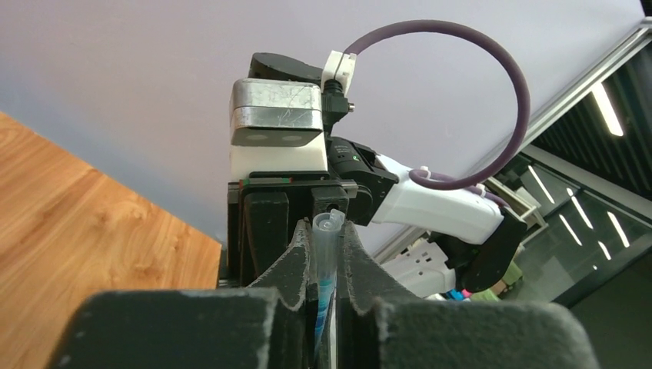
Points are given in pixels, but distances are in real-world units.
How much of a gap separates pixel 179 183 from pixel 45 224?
0.817 feet

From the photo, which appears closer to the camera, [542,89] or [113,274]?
[113,274]

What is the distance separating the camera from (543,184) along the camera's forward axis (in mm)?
4560

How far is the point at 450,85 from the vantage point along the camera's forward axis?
65.5 cm

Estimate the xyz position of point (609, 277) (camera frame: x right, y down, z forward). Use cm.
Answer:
(292.9, 94.7, 346.9)

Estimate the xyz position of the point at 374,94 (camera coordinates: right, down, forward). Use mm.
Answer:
(81, -179, 637)

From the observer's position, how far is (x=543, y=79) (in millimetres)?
680

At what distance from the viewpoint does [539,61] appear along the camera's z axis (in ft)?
2.169

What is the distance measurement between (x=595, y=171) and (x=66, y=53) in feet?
16.350

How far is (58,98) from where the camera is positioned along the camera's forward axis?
0.542 meters

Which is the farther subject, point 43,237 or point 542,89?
point 542,89

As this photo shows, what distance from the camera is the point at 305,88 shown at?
15.6 centimetres

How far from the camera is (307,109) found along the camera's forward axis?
0.156m

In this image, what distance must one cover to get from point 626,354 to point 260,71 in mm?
4135

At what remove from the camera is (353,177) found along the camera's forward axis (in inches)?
11.36

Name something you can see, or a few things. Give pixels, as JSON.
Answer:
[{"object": "small white plug", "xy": [340, 71]}, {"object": "thin purple cable", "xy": [441, 26]}]

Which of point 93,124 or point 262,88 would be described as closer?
point 262,88

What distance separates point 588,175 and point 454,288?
471.3 centimetres
